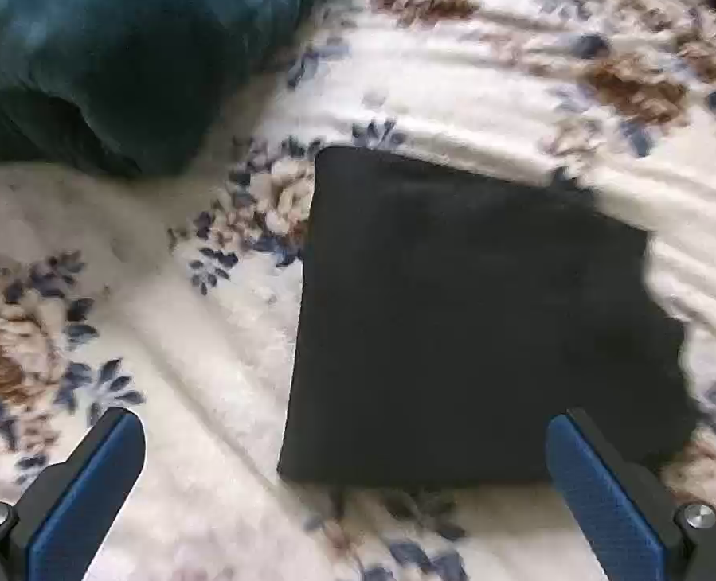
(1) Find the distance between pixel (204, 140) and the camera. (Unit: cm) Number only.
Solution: 40.6
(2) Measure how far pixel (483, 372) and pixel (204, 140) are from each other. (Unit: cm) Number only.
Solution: 30.4
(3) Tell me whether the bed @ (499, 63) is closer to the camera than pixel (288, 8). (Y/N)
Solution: N
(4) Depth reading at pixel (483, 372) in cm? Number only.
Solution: 33.2
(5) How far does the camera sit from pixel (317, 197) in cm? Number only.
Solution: 39.2
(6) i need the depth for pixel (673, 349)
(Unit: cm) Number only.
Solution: 34.6
